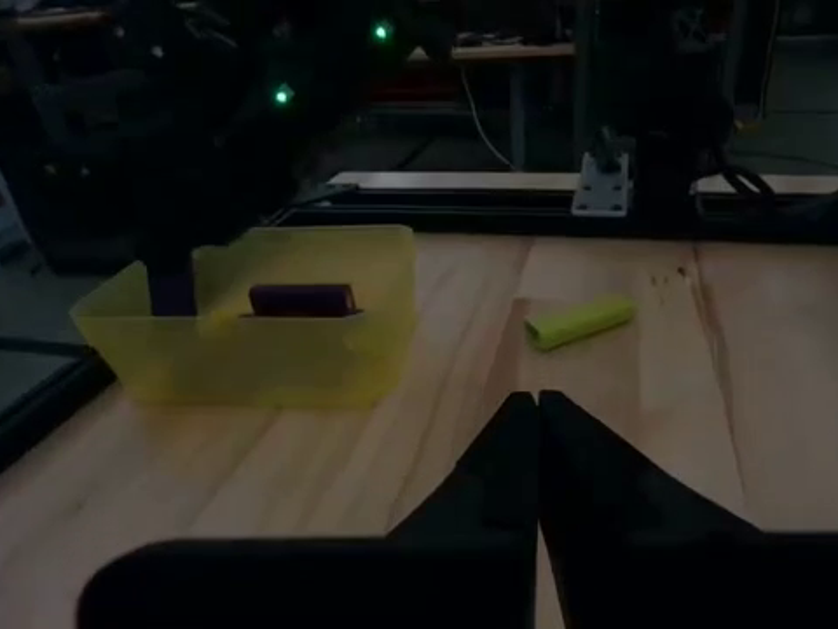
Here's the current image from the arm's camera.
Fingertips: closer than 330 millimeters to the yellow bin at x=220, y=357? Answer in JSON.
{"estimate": true}
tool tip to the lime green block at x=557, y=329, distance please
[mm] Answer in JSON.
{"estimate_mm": 264}
